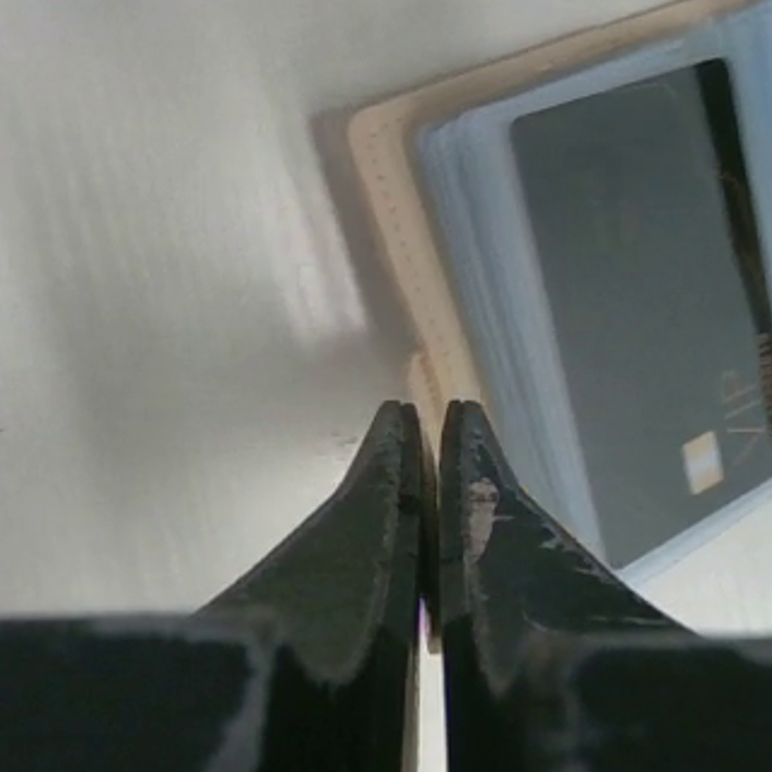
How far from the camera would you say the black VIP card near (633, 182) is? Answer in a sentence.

I'd estimate 8.0 in.

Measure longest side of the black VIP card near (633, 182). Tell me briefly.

3.6 in end to end.

